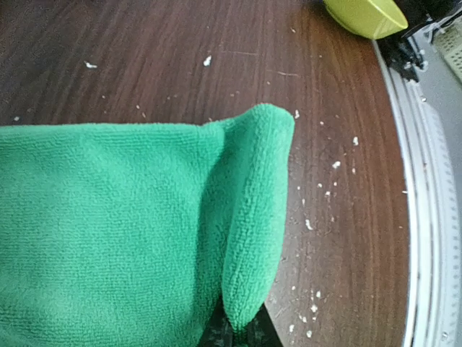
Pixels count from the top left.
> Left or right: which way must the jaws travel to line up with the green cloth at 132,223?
left
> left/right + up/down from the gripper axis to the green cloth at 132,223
4.3 cm to the left, then 3.4 cm up
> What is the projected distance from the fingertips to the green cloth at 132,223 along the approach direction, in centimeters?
about 1 centimeter
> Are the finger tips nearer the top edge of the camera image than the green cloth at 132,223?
no
